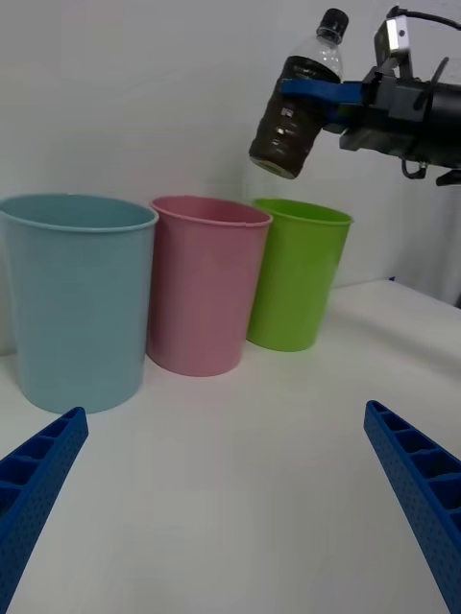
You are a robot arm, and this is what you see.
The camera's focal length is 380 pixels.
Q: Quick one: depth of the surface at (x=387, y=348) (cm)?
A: 65.2 cm.
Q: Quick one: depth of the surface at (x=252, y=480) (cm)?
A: 36.1 cm.
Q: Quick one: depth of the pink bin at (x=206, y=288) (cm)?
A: 45.4 cm.
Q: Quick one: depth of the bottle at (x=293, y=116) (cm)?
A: 36.5 cm.
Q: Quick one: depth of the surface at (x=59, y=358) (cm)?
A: 38.4 cm.
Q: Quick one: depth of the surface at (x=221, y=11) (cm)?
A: 51.2 cm.
